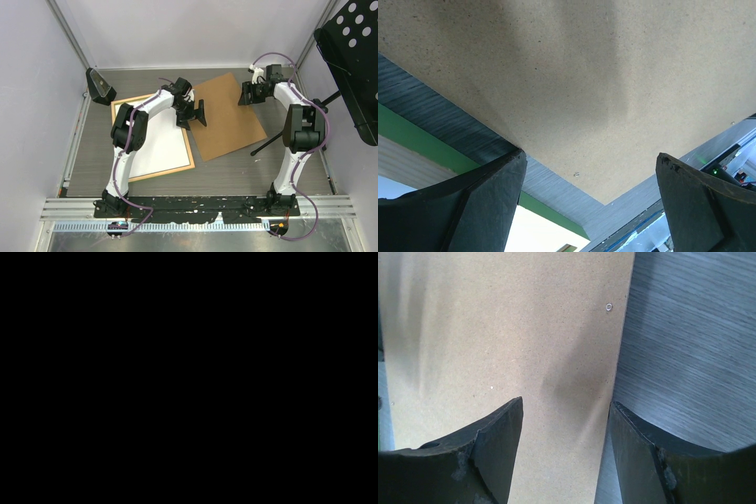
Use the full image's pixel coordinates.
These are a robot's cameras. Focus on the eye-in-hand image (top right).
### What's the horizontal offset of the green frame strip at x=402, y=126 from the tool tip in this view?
Maybe 78mm left.

